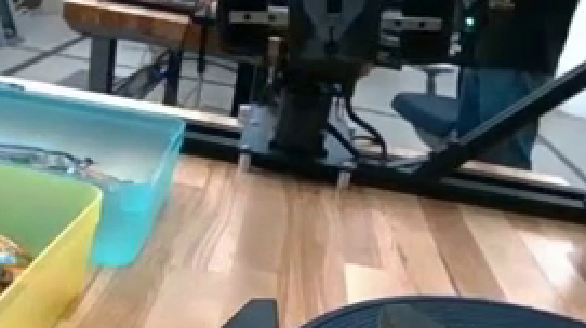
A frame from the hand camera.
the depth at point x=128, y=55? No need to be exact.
218 centimetres
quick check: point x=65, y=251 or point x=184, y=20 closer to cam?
Point x=65, y=251
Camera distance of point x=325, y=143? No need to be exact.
82 centimetres
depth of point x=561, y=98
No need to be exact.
76 centimetres
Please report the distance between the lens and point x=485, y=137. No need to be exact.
78 centimetres
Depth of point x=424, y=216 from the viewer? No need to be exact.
74 centimetres
